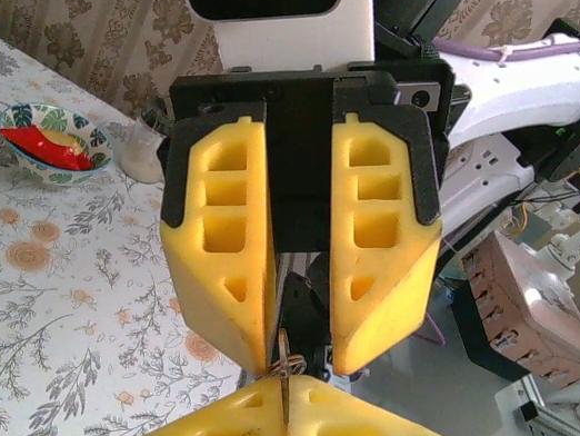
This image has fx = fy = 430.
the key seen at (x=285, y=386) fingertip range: 1.0 cm.
